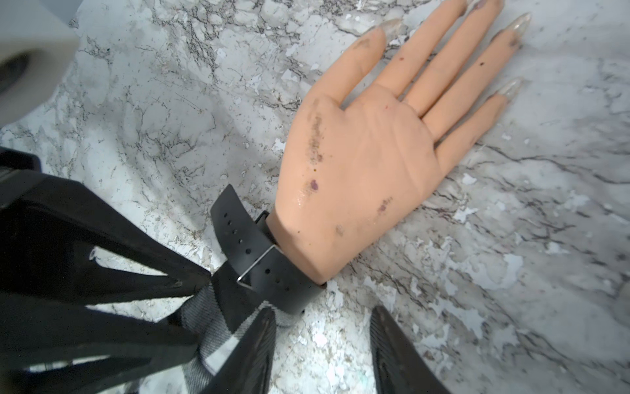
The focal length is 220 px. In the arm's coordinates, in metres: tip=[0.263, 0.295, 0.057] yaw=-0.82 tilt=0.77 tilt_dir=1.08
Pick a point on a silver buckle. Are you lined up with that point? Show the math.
Silver buckle: at (267, 251)
Spot straight below the gripper: (341, 300)
Offset right in the picture ≈ -0.021 m
Offset up in the picture ≈ 0.027 m
Picture right, in the arm's axes = (cos(yaw), sin(yaw)) = (cos(-0.82), sin(-0.82)) = (0.682, -0.731)
Picture up, in the arm's axes = (-sin(yaw), cos(yaw)) = (0.731, 0.682)
Move = offset right × picture right + offset up × picture up = -0.021 × (0.682, -0.731) + 0.027 × (0.731, 0.682) = (0.005, 0.034) m
Target = tip + move = (0.263, 0.295) + (0.005, 0.034) = (0.268, 0.329) m
Distance to move = √(0.005² + 0.034²) = 0.034 m
Lined up (within 0.02 m)? 0.034 ≥ 0.02, so no
